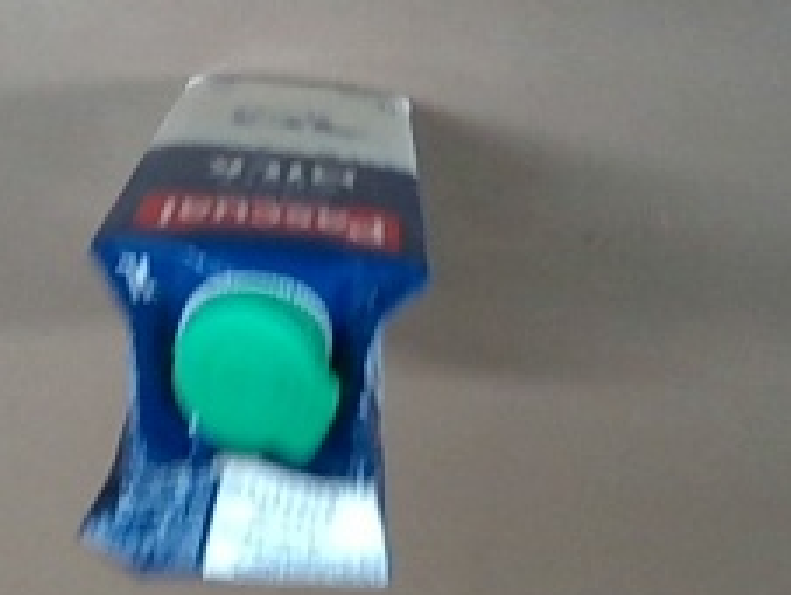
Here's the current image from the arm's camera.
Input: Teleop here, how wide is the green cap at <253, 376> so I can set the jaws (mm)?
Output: Somewhere near 32 mm.
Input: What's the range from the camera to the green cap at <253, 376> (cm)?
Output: Approximately 27 cm.
